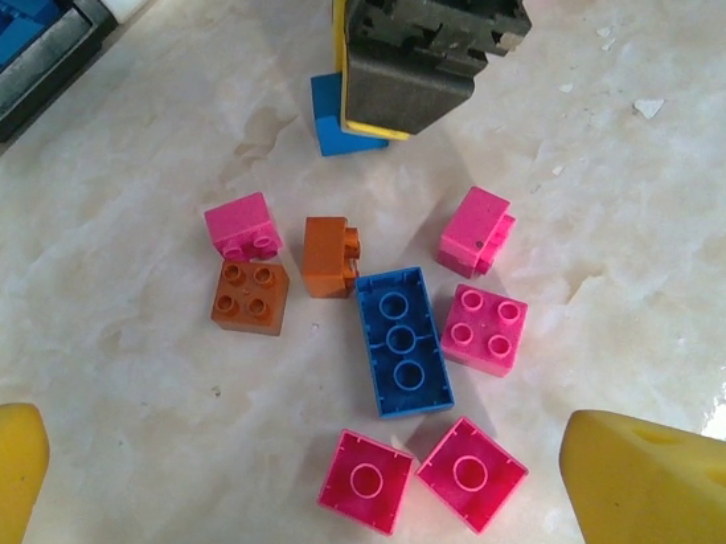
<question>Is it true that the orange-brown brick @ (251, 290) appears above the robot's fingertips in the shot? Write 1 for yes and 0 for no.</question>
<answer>1</answer>
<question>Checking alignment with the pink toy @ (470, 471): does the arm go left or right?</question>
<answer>right</answer>
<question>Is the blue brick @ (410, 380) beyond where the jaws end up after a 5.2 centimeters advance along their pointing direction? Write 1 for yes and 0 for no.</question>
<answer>1</answer>
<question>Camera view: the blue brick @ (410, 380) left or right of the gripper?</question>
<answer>right</answer>
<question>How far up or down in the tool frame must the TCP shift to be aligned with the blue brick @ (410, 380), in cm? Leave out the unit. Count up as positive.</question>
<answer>-8.1</answer>
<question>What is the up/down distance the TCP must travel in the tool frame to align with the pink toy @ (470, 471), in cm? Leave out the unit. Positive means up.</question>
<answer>-10.0</answer>
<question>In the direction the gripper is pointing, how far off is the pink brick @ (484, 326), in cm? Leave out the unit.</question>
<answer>12.2</answer>
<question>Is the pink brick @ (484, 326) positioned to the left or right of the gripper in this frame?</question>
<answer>right</answer>
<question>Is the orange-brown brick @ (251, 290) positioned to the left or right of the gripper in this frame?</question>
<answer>left</answer>
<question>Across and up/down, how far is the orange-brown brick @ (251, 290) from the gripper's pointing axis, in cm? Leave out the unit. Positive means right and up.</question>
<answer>(-2.5, -6.2)</answer>
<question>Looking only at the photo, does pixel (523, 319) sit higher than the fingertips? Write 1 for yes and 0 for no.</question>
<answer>1</answer>
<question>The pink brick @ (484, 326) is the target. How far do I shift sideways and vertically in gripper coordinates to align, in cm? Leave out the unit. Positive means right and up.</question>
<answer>(8.1, -6.1)</answer>
